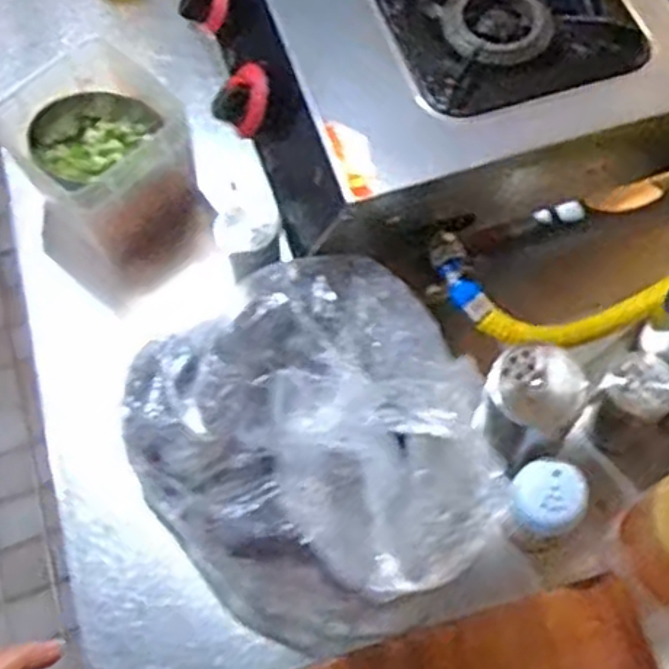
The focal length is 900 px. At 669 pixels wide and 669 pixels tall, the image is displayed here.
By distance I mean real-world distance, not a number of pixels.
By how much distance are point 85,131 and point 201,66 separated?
150 millimetres

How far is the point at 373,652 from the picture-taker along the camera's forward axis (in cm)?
60.3

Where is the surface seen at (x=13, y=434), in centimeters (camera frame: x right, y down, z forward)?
(-51.6, 15.5, 151.0)

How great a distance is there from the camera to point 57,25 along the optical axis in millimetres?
866

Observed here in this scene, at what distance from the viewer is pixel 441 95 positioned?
2.038ft

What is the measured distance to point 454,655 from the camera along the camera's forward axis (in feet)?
1.967

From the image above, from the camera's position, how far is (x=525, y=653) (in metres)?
0.596

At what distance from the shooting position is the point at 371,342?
61.3cm

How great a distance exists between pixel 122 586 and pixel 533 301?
0.407 m

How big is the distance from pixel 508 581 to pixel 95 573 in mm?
287

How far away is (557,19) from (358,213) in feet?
0.758

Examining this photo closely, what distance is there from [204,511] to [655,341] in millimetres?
348

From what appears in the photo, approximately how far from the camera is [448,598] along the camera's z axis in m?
0.633

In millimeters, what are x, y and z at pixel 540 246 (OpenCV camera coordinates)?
(182, -78, 779)

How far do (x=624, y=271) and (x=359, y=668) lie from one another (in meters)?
0.405

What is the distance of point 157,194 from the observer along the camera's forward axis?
706 millimetres

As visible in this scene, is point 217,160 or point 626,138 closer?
point 626,138

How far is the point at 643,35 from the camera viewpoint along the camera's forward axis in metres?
0.655

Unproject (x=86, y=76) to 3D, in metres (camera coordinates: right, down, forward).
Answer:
(-0.198, -0.208, 0.711)
